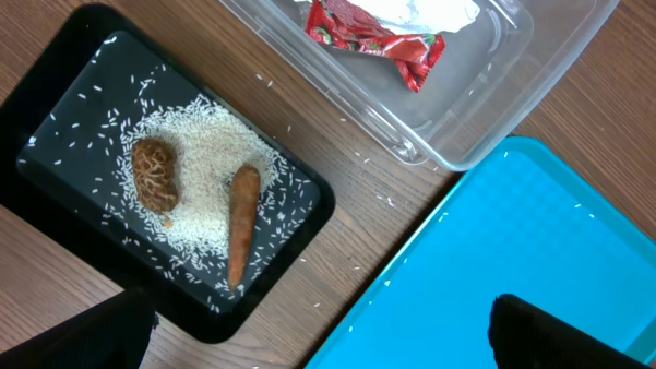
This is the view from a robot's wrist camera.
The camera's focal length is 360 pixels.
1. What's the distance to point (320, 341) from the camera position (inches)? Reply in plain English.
Looking through the camera, point (320, 341) is about 14.7in away.
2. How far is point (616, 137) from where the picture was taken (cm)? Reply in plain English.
The depth of point (616, 137) is 37.9cm.
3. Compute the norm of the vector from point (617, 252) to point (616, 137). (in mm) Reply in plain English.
The 3D distance between point (617, 252) and point (616, 137) comes to 127mm.
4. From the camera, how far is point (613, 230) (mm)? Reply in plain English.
Seen from the camera, point (613, 230) lies at a depth of 387mm.
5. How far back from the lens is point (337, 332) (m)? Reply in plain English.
Measured from the camera, point (337, 332) is 0.366m away.
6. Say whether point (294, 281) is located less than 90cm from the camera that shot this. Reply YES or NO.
YES
